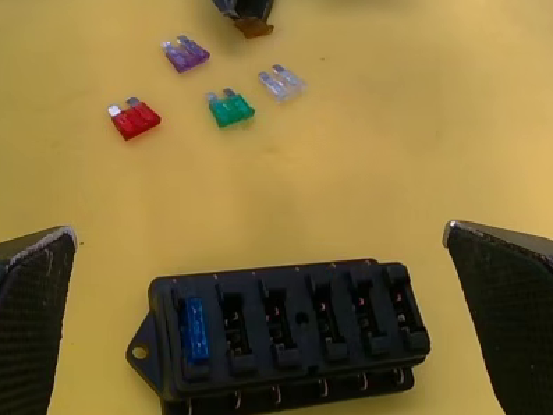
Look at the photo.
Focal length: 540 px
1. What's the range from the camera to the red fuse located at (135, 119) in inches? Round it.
9 inches
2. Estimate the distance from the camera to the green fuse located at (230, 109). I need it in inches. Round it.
10 inches
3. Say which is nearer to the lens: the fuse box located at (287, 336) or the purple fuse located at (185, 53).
the fuse box
